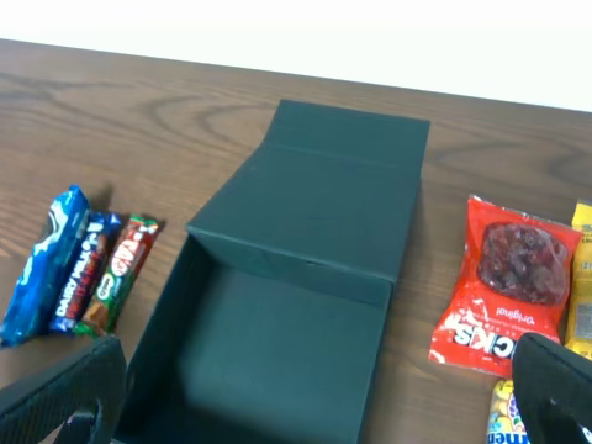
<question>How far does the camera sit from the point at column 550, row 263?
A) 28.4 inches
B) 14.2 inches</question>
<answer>B</answer>
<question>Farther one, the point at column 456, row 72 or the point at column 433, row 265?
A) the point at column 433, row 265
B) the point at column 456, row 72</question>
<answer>B</answer>
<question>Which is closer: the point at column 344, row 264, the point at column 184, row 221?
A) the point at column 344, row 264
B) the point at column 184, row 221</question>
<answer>A</answer>
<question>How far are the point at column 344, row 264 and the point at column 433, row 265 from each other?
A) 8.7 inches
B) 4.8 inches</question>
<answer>B</answer>
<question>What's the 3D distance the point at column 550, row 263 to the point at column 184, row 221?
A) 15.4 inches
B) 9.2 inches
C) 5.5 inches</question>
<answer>A</answer>
